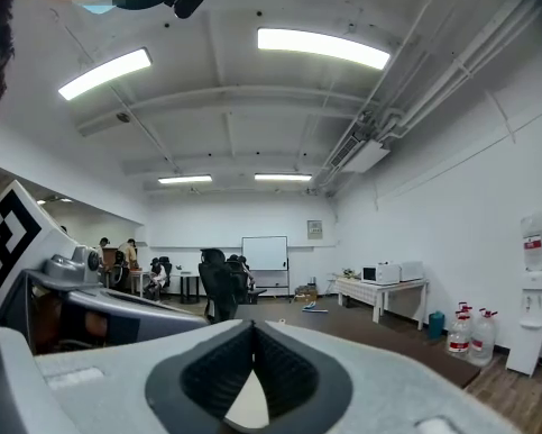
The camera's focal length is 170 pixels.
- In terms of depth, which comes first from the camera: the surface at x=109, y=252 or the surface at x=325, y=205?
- Closer: the surface at x=109, y=252
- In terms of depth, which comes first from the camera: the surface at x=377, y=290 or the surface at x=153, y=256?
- Closer: the surface at x=377, y=290
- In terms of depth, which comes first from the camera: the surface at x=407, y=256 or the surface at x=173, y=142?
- Closer: the surface at x=407, y=256
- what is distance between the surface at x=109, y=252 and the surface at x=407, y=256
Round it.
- It comes to 6.8 metres.
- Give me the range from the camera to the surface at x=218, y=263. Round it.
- I'd say 1.5 metres.
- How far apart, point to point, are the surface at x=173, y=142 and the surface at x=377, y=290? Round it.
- About 4.5 metres.
